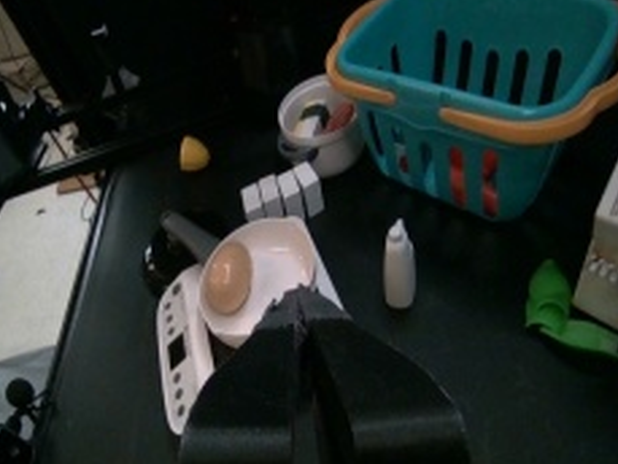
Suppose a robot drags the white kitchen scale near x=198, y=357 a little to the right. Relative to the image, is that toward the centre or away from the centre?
Toward the centre
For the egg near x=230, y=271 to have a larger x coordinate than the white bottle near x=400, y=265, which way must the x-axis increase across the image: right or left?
Left
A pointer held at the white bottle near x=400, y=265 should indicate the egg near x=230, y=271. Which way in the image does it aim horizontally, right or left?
Left
